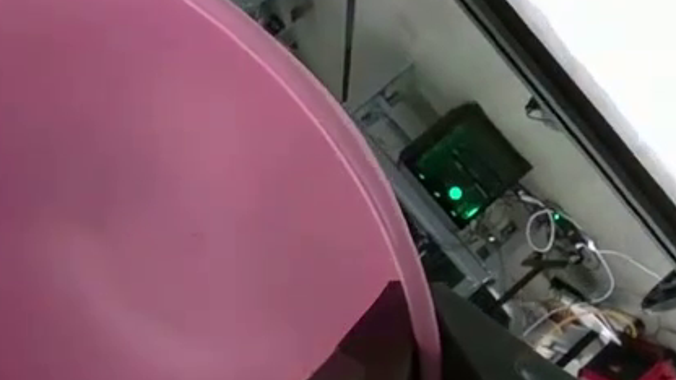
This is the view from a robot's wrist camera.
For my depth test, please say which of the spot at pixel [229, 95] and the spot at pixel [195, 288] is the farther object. The spot at pixel [195, 288]
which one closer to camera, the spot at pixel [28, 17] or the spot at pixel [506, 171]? The spot at pixel [28, 17]
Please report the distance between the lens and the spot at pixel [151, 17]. 0.101 m
